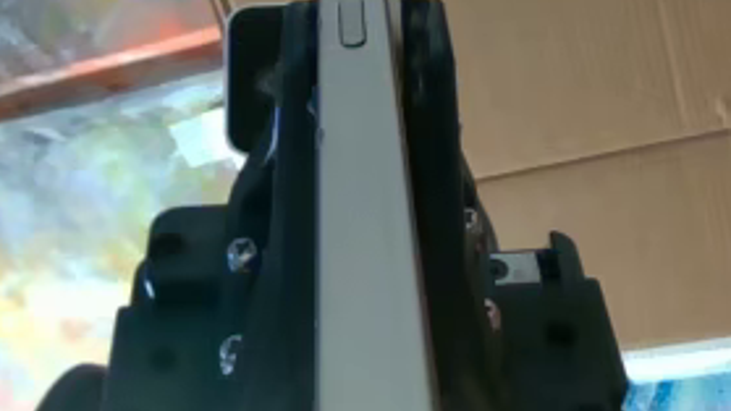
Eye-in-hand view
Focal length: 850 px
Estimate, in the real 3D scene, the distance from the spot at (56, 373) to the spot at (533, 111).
64 centimetres
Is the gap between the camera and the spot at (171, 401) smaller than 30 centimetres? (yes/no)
Yes.
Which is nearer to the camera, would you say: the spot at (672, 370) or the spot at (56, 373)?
Closer: the spot at (672, 370)
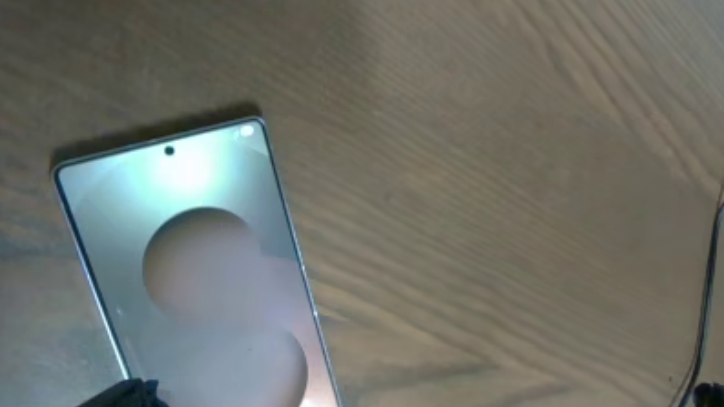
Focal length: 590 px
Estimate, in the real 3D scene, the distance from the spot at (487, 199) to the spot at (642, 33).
19 centimetres
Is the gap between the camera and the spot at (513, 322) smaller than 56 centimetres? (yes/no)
Yes.
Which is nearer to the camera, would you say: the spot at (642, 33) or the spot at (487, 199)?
Closer: the spot at (487, 199)
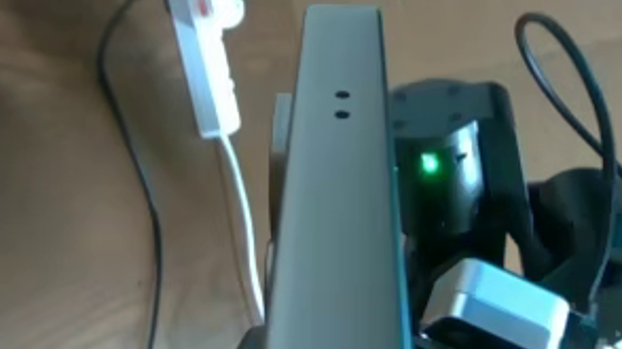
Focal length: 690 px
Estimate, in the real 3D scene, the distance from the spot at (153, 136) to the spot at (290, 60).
47 centimetres
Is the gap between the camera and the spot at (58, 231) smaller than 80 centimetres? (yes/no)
Yes.
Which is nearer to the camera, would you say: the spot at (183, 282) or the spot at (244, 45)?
Closer: the spot at (183, 282)
